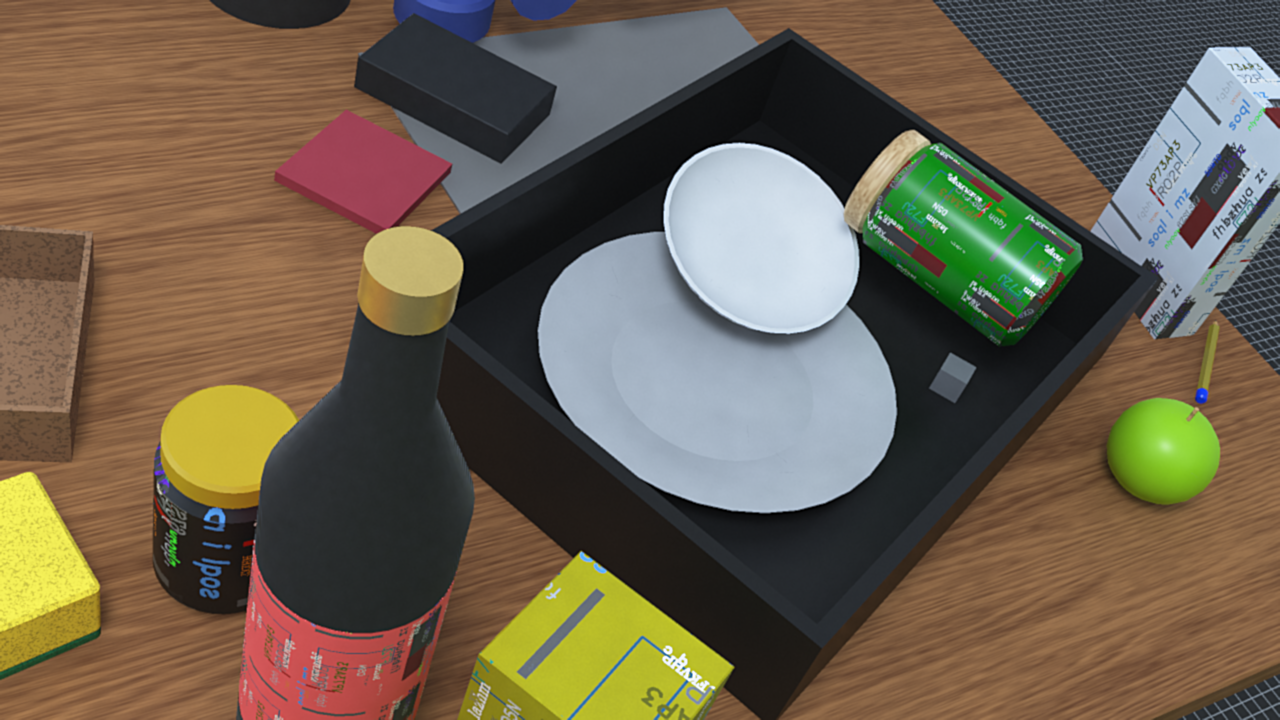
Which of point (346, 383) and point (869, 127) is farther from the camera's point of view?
point (869, 127)

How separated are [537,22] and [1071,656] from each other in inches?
23.01

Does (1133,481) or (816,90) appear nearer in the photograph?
(1133,481)

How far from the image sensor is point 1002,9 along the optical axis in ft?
10.17

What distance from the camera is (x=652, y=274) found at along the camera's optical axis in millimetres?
888

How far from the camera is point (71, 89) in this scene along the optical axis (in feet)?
2.92

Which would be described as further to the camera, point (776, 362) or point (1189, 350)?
point (1189, 350)

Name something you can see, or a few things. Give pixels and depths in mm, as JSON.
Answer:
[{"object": "box", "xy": [1201, 191], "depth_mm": 944}, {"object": "tile", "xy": [363, 172], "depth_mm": 893}]

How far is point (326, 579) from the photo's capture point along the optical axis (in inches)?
19.51

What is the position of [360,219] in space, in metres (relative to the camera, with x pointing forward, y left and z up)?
(0.869, 0.168, 0.084)

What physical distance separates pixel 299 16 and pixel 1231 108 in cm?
61.4

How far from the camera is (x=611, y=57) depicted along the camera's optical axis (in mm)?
1055

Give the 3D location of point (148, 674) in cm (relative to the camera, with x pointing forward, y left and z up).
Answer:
(64.9, 22.1, -14.1)

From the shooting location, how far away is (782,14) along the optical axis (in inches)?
45.58

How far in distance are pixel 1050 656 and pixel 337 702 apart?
0.41 meters

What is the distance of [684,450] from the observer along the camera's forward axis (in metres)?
0.81

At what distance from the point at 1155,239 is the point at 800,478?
35.2cm

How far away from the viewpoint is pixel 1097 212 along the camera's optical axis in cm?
108.2
